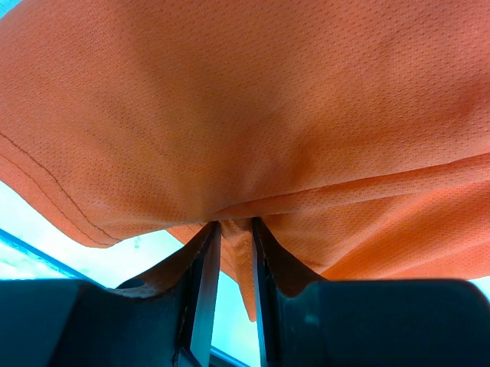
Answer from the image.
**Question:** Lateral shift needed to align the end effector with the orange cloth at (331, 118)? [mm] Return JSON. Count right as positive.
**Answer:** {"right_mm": 31}

